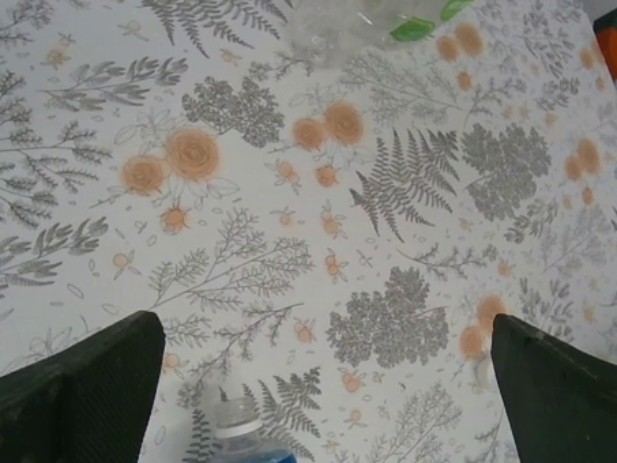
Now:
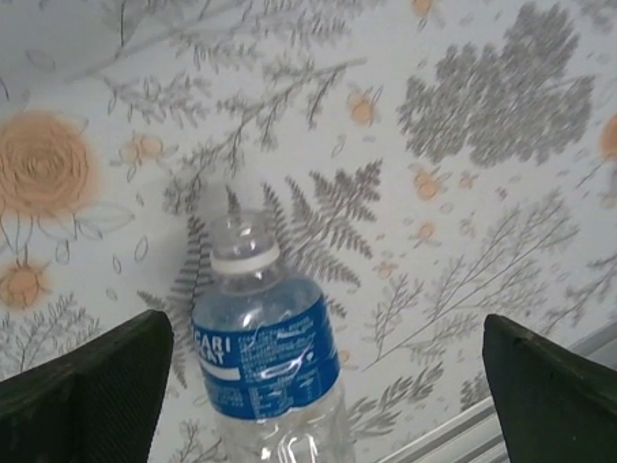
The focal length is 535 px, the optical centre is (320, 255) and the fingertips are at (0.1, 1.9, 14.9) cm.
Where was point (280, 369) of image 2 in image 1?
out of view
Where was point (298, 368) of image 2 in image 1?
out of view
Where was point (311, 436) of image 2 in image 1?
out of view
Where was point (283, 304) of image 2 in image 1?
[269, 455]
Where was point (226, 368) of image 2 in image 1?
out of view
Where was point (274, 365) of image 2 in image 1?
out of view
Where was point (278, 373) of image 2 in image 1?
out of view
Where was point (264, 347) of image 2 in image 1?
out of view
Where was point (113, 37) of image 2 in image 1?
[154, 294]
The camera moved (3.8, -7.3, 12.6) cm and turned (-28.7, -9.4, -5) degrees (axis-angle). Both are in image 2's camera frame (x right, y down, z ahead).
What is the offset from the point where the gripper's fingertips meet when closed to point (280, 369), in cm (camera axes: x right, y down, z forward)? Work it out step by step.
In image 1: out of view, so can't triangulate
Depth ≈ 23.2 cm
Right of the camera = (x - centre x) · depth / focal length = (280 - 320) · 23.2 / 535 = -1.7 cm
Down from the camera = (y - centre y) · depth / focal length = (369 - 255) · 23.2 / 535 = 4.9 cm
Offset = (right, down, depth) - fingertips = (-1.7, 4.9, 23.2) - (0.1, 1.9, 14.9) = (-1.8, 3.0, 8.3) cm
Between the fingers? no
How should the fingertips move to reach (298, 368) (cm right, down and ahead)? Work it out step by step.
In image 1: out of view, so can't triangulate
Depth ≈ 23.5 cm
Right of the camera = (x - centre x) · depth / focal length = (298 - 320) · 23.5 / 535 = -1.0 cm
Down from the camera = (y - centre y) · depth / focal length = (368 - 255) · 23.5 / 535 = 5.0 cm
Offset = (right, down, depth) - fingertips = (-1.0, 5.0, 23.5) - (0.1, 1.9, 14.9) = (-1.1, 3.1, 8.6) cm
Between the fingers? no
